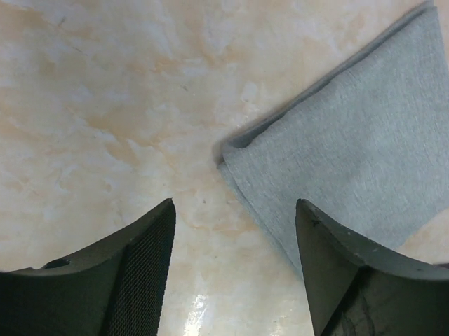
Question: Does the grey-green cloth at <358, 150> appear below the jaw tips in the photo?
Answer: no

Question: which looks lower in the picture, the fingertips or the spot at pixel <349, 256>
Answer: the spot at pixel <349, 256>

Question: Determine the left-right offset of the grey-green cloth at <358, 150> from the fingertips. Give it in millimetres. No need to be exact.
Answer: 127 right

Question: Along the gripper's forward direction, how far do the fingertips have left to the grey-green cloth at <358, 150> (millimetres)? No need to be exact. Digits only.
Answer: 135

